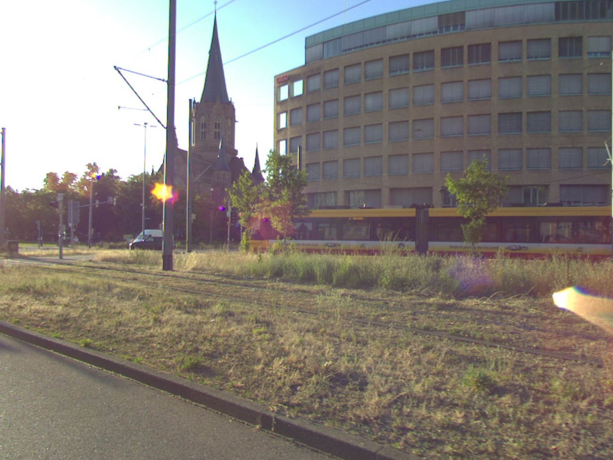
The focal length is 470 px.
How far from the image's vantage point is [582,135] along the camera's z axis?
44884mm

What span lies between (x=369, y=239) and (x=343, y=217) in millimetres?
2293

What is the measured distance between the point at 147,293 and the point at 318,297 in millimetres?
3942

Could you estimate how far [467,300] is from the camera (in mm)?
9715

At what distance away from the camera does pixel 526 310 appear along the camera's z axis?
8.45 metres

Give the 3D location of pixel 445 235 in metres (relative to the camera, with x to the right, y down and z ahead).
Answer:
(8.67, 0.31, 29.02)

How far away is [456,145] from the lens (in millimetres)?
47528

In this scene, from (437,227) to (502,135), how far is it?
22.5 m

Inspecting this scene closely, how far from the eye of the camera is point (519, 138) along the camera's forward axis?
45821 millimetres

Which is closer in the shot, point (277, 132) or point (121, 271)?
point (121, 271)

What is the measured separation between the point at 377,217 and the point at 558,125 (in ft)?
86.8

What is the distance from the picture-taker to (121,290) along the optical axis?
11.2 meters

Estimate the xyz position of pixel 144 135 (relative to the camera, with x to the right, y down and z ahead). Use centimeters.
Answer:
(-1923, -1093, 5575)

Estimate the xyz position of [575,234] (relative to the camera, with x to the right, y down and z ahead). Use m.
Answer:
(15.14, 0.26, 26.16)

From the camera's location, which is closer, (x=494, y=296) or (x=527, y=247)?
(x=494, y=296)

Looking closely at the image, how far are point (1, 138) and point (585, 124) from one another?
158ft

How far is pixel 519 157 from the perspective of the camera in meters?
45.9

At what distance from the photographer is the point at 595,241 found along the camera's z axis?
26065 mm

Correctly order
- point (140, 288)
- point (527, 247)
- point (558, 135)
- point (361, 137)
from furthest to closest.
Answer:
point (361, 137) > point (558, 135) > point (527, 247) > point (140, 288)

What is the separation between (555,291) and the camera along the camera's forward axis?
30.2ft

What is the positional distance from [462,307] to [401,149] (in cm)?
4267

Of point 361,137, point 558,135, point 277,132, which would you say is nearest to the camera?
point 558,135

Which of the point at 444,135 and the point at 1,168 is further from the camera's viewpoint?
the point at 444,135
